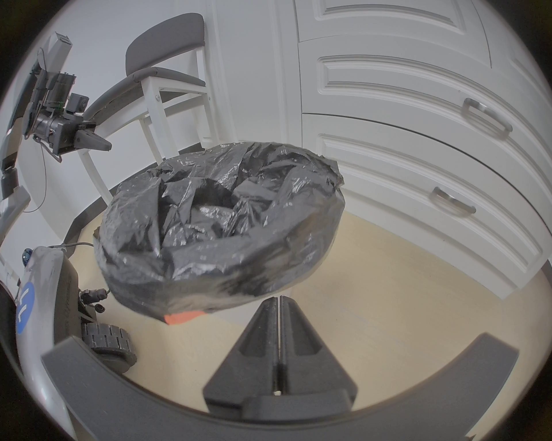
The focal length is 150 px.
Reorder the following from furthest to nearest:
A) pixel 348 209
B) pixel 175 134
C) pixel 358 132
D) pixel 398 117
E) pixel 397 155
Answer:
pixel 175 134 → pixel 348 209 → pixel 358 132 → pixel 397 155 → pixel 398 117

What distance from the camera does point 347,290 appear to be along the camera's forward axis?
10.51 inches

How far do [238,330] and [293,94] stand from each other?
0.54 m

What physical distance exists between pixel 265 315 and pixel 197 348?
0.876 feet

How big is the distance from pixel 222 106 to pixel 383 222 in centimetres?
73.1

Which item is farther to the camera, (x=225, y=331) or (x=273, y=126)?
(x=273, y=126)

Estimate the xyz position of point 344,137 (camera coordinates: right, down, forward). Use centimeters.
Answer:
(16.0, -19.5, 30.0)

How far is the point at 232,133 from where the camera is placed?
57.9cm

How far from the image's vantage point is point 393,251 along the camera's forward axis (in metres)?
0.31

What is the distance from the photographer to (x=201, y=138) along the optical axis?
0.81 metres

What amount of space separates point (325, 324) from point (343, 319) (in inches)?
1.39

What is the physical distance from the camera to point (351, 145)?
30.2 cm

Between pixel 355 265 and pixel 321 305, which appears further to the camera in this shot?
pixel 355 265

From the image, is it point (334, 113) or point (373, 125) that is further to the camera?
point (334, 113)

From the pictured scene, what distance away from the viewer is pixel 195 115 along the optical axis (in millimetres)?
705

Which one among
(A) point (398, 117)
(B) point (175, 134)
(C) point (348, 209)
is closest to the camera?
(A) point (398, 117)

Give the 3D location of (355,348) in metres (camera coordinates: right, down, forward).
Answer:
(0.135, 0.218, 0.185)

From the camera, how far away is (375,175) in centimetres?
30.0

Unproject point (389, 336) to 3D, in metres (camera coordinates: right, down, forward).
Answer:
(0.207, 0.210, 0.185)

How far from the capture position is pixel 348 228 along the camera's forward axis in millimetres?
385

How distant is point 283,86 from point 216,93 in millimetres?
371

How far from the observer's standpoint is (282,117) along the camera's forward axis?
37.9 centimetres

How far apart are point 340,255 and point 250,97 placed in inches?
21.46
